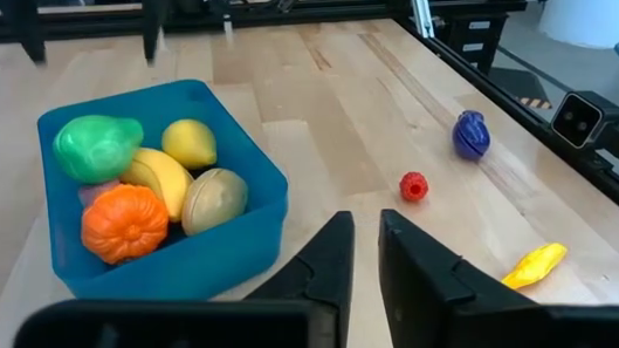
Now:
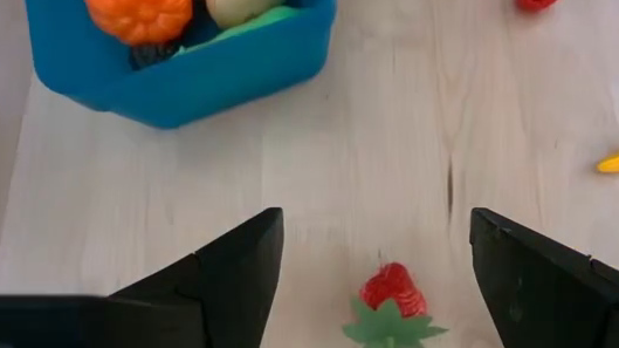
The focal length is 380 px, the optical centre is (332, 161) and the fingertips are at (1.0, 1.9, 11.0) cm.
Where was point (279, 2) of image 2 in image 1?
[239, 213]
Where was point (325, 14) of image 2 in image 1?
[279, 211]
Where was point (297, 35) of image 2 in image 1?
[256, 227]
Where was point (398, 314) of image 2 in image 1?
out of view
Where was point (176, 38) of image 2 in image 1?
[152, 250]
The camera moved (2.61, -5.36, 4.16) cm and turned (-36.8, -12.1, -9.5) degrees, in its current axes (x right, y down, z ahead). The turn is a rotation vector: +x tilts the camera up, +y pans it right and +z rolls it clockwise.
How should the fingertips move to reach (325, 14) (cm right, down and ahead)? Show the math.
Match in image 1: (279, 211)
Lens distortion: small
Corrected for the turn = (279, 211) rotated by (36.8, 12.1, 9.5) degrees = (375, -55)
Shift in y = -55 − 14 = -69 px
Pixels from centre = -55 − 161 = -216 px
Depth = (focal length × move down − pixels from centre × move ahead) ÷ shift = (380 × (-5.36) − (-216) × 4.16) ÷ (-69) = (-2036.8 − (-898.56)) ÷ (-69) = -1138.24 ÷ (-69) = 16.5 cm
Right of the camera = (x − centre x) × depth ÷ focal length = (325 − 332) × 16.5 ÷ 380 = -0.3 cm
Down from the camera = (y − centre y) × depth ÷ focal length = (14 − 161) × 16.5 ÷ 380 = -6.4 cm
Offset = (right, down, depth) − fingertips = (-0.3, -6.4, 16.5) − (1.0, 1.9, 11.0) = (-1.3, -8.3, 5.5) cm
Between the fingers? no
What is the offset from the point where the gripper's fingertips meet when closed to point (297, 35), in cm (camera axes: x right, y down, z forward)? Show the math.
Match in image 1: (256, 227)
Lens distortion: small
Corrected for the turn = (256, 227) rotated by (36.8, 12.1, 9.5) degrees = (348, -39)
Shift in y = -39 − 35 = -74 px
Pixels from centre = -39 − 161 = -200 px
Depth = (focal length × move down − pixels from centre × move ahead) ÷ shift = (380 × (-5.36) − (-200) × 4.16) ÷ (-74) = (-2036.8 − (-832)) ÷ (-74) = -1204.8 ÷ (-74) = 16.3 cm
Right of the camera = (x − centre x) × depth ÷ focal length = (297 − 332) × 16.3 ÷ 380 = -1.5 cm
Down from the camera = (y − centre y) × depth ÷ focal length = (35 − 161) × 16.3 ÷ 380 = -5.4 cm
Offset = (right, down, depth) − fingertips = (-1.5, -5.4, 16.3) − (1.0, 1.9, 11.0) = (-2.5, -7.3, 5.3) cm
Between the fingers? no
